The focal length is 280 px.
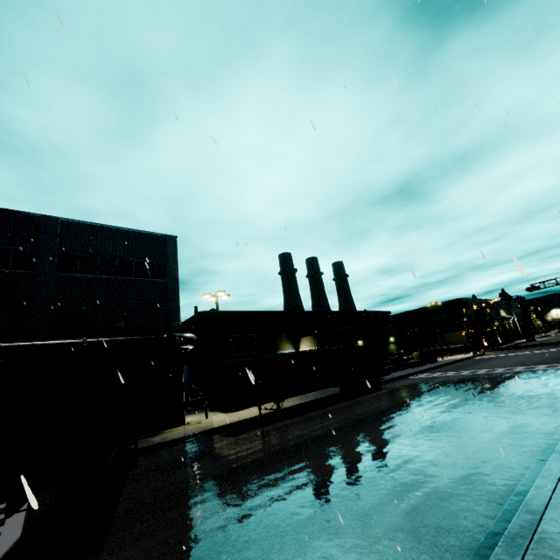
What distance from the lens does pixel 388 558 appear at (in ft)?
15.1

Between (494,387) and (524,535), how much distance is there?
16.8 metres

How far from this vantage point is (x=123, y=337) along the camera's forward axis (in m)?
18.4

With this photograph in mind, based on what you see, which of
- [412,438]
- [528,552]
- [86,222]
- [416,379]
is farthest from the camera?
[416,379]

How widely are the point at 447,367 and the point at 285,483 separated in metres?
34.5

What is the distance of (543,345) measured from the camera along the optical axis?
137 feet

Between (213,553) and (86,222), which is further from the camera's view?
(86,222)

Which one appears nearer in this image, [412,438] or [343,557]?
[343,557]

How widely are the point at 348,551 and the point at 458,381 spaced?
22.1m

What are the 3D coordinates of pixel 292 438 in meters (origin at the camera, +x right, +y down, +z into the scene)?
(0.58, 7.30, 12.88)

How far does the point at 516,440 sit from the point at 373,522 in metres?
6.20

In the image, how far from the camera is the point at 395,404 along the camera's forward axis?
1697 centimetres

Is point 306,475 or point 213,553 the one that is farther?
point 306,475

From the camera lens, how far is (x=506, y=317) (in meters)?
69.2

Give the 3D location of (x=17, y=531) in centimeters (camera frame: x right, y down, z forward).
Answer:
(-724, 695, 774)

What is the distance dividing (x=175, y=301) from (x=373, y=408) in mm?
16184

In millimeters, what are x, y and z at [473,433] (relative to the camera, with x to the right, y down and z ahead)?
(6814, 5399, 9844)

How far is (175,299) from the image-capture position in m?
22.4

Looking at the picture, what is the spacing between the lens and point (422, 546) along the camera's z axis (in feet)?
15.6

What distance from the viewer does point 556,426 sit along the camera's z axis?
927 cm

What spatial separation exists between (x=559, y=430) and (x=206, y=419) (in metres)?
19.7

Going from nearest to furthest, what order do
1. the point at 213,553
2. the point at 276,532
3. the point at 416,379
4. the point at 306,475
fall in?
1. the point at 213,553
2. the point at 276,532
3. the point at 306,475
4. the point at 416,379

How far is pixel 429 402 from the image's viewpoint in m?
16.2
